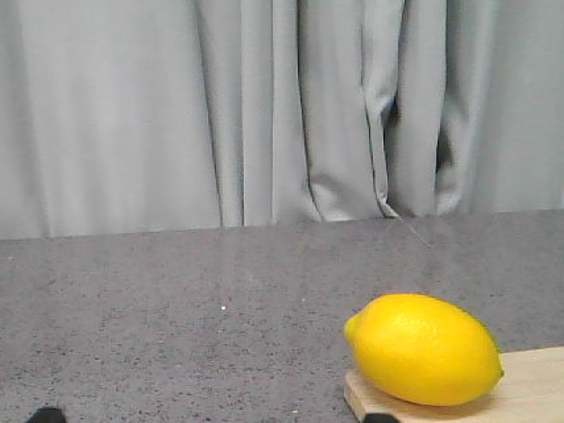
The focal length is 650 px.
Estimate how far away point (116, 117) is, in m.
0.697
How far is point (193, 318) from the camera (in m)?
0.550
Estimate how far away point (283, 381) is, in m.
0.461
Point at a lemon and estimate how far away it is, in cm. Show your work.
Pixel: (422, 349)
Opposite edges: (406, 400), (440, 300)
Span in the image = √((440 − 406)² + (400 − 300)²) = 106 px
Real span ≈ 6.2 cm
Distance from the camera = focal length × real span ÷ span in the image = 650 × 6.2 ÷ 106 = 38.0 cm
